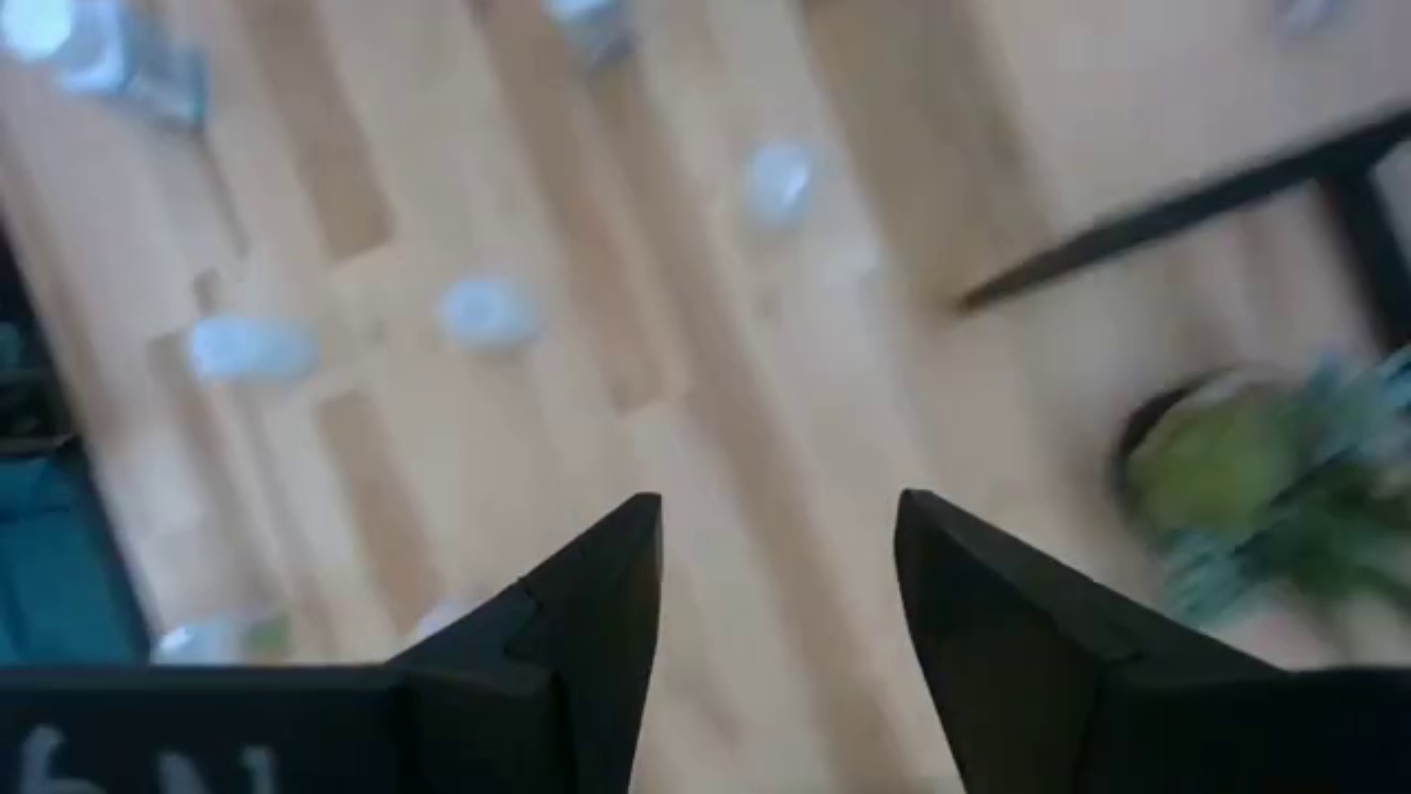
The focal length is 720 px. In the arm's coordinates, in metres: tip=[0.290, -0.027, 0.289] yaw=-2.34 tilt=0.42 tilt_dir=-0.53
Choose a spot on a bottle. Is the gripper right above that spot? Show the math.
Bottle: pixel (111, 54)
Spot straight below the gripper: (785, 456)
Gap right in the image ≈ -0.342 m
Gap up in the image ≈ 0.204 m
Image right, in the arm's axes = (cos(yaw), sin(yaw)) = (cos(-2.34), sin(-2.34)) = (-0.696, -0.718)
Image up, in the arm's axes = (-sin(yaw), cos(yaw)) = (0.718, -0.696)
Move = gap right * image right + gap up * image up = -0.342 * (-0.696, -0.718) + 0.204 * (0.718, -0.696) = (0.385, 0.104) m
Target = tip + move = (0.290, -0.027) + (0.385, 0.104) = (0.675, 0.077) m
Distance to move = sqrt(0.385^2 + 0.104^2) = 0.399 m
Lined up (within 0.02 m)? 0.399 >= 0.02, so no
